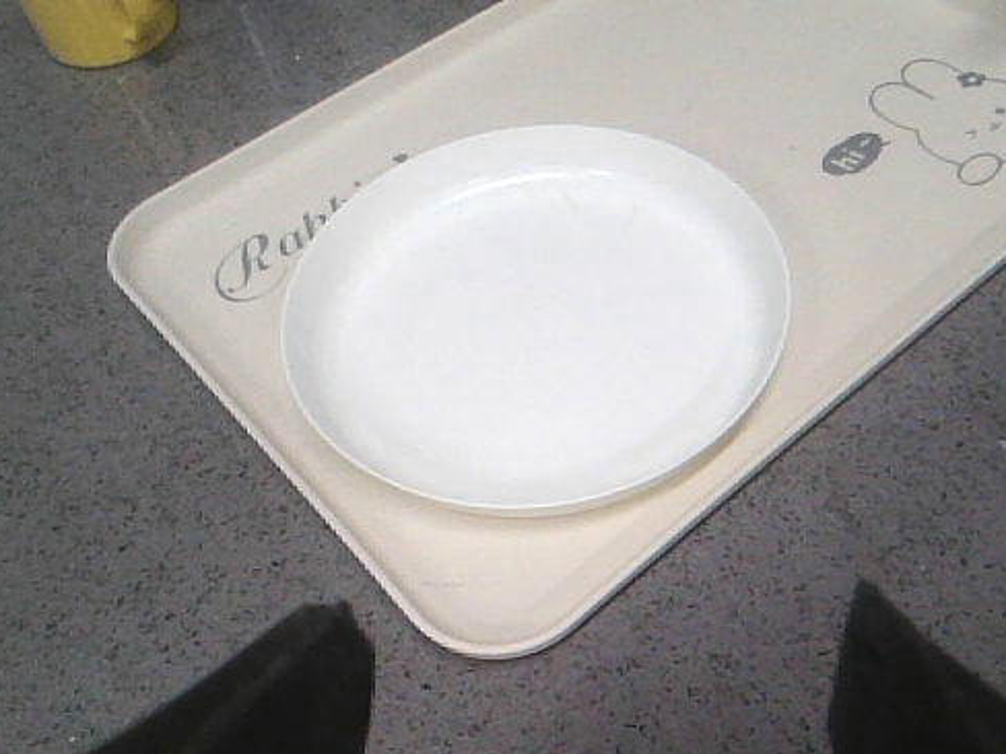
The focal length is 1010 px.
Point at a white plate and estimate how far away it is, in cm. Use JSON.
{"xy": [539, 318], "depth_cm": 38.0}
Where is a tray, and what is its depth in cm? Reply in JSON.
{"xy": [910, 139], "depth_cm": 42.6}
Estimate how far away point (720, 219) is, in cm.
39.0
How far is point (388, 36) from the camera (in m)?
0.501
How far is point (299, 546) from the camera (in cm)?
33.6
